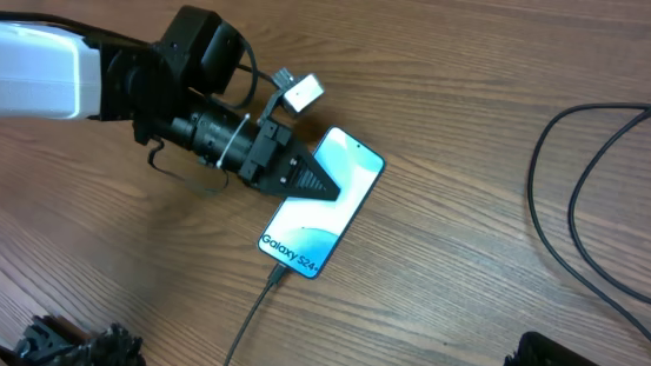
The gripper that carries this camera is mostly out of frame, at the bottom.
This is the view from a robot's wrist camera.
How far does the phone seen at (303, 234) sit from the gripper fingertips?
My estimate: 33.3 centimeters.
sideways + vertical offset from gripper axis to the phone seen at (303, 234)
The gripper should go 3.4 centimeters to the left and 13.1 centimeters down.
